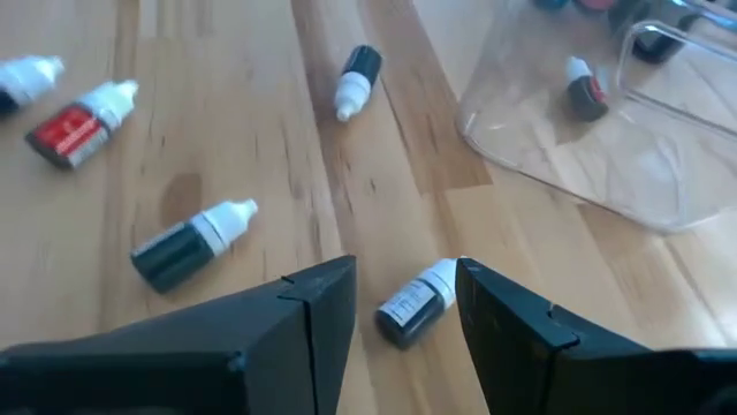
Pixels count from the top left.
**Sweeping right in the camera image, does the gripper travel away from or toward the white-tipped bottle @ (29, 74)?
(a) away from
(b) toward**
a

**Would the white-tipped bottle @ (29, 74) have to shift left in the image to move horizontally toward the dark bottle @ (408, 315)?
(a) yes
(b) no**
b

